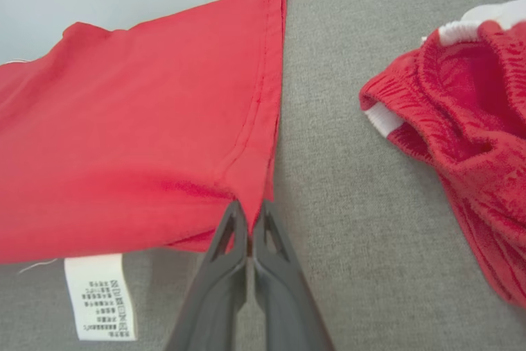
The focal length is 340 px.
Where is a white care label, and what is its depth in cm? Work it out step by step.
Location: (100, 297)
Endpoints: (91, 256), (109, 341)
Span in the image = sqrt((109 - 91)^2 + (341 - 256)^2) = 87 px
Actual span ≈ 3.0 cm
Depth = focal length * actual span / span in the image = 340 * 3.0 / 87 = 11.7 cm
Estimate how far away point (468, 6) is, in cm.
22.7
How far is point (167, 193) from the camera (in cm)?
16.9
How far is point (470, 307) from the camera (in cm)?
13.1
